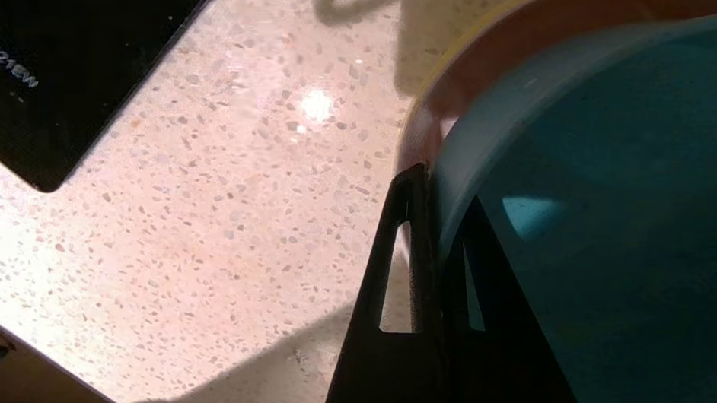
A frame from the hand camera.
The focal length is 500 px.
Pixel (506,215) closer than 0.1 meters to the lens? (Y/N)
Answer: N
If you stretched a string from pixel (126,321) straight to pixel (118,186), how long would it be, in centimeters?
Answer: Just about 8.0 centimeters.
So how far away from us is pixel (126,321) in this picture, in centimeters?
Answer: About 26.0 centimeters from the camera.
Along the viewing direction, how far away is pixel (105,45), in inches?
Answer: It's roughly 7.4 inches from the lens.
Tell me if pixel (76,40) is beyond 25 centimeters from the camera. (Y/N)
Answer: N
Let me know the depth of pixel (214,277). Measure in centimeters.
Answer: The depth is 23.9 centimeters.
